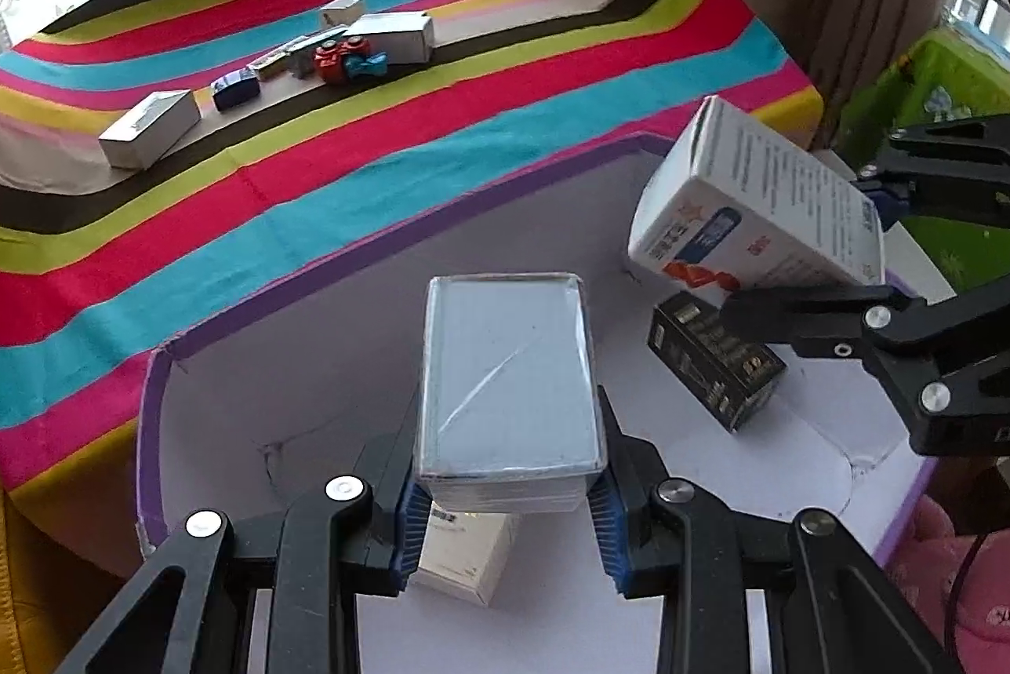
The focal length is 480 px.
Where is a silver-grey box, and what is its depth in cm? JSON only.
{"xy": [507, 380], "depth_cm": 9.4}
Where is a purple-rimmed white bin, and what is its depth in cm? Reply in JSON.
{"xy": [281, 309], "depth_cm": 18.1}
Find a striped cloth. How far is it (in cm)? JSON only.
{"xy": [358, 136], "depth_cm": 31.5}
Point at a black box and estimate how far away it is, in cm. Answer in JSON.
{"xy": [716, 361], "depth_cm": 23.1}
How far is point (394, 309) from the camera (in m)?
0.205
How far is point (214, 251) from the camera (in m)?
0.248
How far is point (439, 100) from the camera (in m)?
0.345
